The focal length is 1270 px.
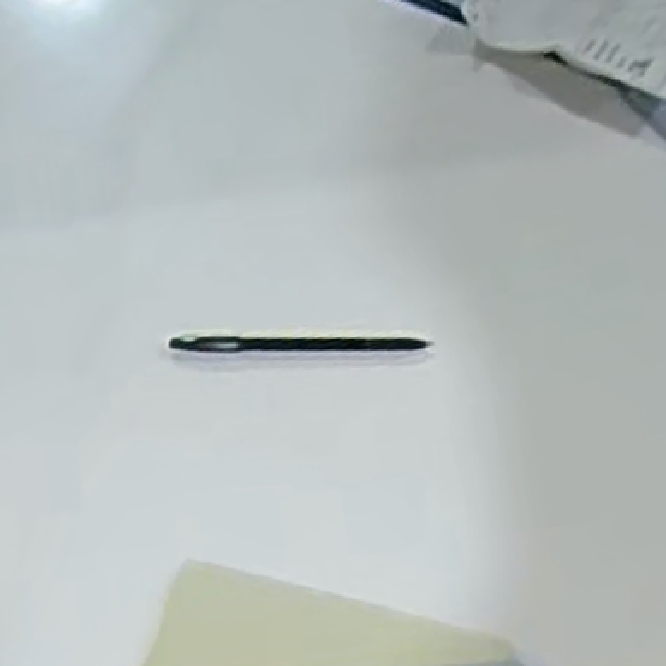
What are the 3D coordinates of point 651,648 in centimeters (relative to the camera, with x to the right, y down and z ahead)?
(16.1, 15.9, 63.1)

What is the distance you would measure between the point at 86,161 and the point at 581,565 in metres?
0.385

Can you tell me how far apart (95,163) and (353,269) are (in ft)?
0.570

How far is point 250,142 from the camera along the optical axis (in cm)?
80.3

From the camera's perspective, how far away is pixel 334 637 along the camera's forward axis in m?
0.611

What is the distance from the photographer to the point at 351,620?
61.6 cm

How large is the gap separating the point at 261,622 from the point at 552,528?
0.547 feet

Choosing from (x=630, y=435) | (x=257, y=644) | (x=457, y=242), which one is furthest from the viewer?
(x=457, y=242)

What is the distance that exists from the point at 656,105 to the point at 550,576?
1.097 feet

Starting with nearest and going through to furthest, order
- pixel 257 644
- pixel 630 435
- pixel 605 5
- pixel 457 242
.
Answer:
1. pixel 257 644
2. pixel 630 435
3. pixel 457 242
4. pixel 605 5

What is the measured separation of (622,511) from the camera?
2.218 ft

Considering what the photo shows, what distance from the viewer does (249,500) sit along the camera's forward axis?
0.681m

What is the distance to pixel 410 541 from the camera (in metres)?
0.665

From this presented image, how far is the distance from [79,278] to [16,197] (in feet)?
0.233

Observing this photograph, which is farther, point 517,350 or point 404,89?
point 404,89

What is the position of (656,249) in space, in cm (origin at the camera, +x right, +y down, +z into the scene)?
(19.7, -5.0, 77.9)

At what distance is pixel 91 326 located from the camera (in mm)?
730

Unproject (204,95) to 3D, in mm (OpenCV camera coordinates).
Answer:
(-82, -151, 824)

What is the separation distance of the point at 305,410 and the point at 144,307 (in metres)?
0.114

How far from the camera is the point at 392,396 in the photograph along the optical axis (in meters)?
0.718

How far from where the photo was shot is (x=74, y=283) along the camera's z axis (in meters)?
0.743

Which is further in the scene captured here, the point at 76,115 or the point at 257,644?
the point at 76,115

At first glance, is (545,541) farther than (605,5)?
No
